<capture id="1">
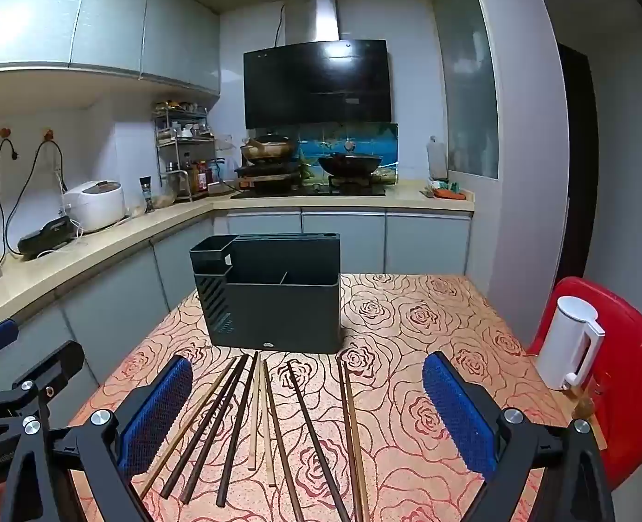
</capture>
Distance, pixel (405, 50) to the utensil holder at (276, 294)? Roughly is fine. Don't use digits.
One thousand seven hundred twenty-nine millimetres.

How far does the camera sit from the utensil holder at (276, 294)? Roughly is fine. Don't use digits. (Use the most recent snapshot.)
Three hundred seventy-eight millimetres.

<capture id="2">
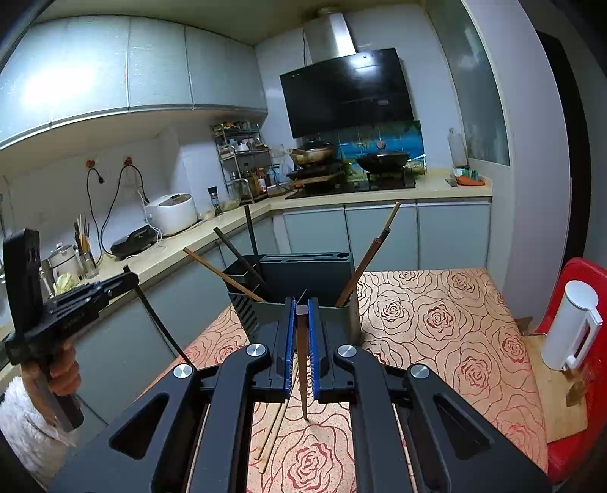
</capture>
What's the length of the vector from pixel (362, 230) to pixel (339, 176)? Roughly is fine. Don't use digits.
Four hundred fifty-four millimetres.

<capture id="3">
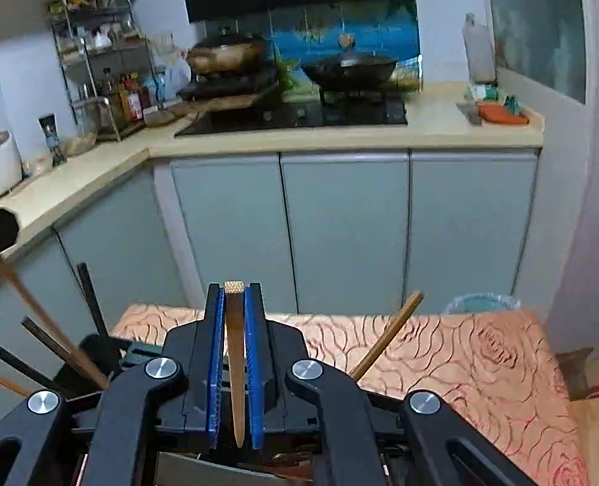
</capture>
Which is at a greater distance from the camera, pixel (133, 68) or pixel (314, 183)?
Pixel (133, 68).

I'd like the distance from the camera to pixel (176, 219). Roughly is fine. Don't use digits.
One thousand two hundred forty-one millimetres.

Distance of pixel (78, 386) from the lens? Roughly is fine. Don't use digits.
Two hundred eighty-five millimetres.

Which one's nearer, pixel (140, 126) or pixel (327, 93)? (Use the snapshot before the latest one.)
Pixel (140, 126).

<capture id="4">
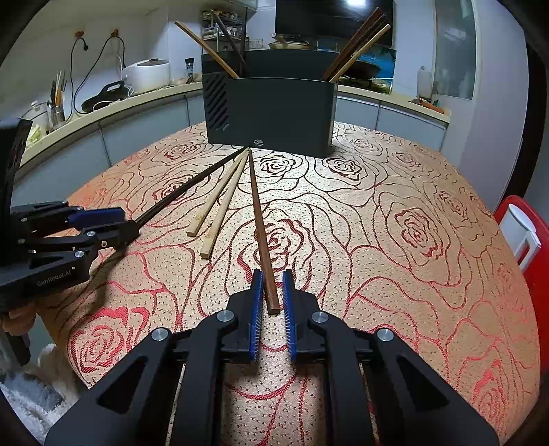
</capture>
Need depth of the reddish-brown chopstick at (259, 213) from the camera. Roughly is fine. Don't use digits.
One hundred eighty-five millimetres.

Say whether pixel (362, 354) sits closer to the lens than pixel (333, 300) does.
Yes.

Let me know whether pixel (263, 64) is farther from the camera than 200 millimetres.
Yes.

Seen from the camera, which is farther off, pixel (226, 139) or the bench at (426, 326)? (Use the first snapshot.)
Pixel (226, 139).

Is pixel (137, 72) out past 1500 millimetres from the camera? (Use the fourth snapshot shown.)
No.

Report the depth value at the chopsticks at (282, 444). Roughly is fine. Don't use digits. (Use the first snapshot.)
Two hundred fifty-three millimetres.

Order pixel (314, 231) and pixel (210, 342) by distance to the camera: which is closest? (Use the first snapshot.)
Pixel (210, 342).

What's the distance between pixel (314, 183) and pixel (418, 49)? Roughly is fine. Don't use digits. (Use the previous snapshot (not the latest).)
Seven hundred thirty-nine millimetres.

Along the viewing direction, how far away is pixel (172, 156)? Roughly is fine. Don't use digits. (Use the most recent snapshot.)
Three hundred one millimetres.

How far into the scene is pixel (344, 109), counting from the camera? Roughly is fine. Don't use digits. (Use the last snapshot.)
Nine hundred thirty-one millimetres.

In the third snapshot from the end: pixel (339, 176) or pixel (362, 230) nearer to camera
Pixel (362, 230).

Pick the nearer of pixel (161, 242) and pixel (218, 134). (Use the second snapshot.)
Pixel (161, 242).

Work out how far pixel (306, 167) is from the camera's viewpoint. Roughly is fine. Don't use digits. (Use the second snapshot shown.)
One thousand three hundred seventy-two millimetres.

